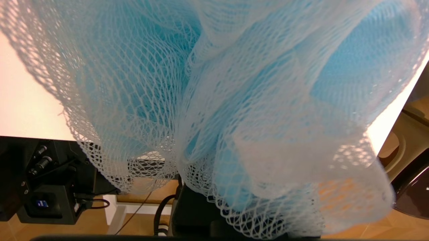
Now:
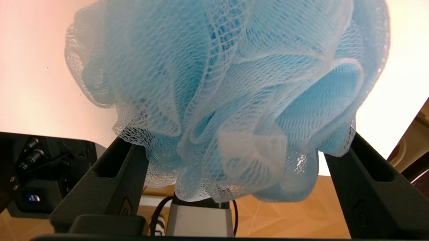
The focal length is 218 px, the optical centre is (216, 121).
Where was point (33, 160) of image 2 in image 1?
[42, 166]
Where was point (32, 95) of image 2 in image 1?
[43, 102]
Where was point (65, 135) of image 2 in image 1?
[73, 138]
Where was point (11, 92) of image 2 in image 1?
[24, 100]
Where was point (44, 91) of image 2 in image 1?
[53, 97]
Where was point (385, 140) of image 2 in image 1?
[375, 134]
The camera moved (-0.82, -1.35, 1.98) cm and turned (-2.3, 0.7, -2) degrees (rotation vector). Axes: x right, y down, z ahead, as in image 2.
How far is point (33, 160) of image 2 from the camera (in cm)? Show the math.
Same point in image 1: (42, 166)
Lens distortion: small
With the camera's turn undone = (42, 166) rotated by (2.3, -0.7, 2) degrees = (38, 151)
Parallax in y = 151 - 160 = -9 px, too small to triangulate
Estimated depth: about 41.8 cm
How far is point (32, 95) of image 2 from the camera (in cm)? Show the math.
Same point in image 1: (43, 102)
Lens distortion: small
With the camera's turn undone = (43, 102) rotated by (2.3, -0.7, 2) degrees = (39, 87)
Parallax in y = 87 - 95 = -8 px, too small to triangulate
Estimated depth: about 26.0 cm
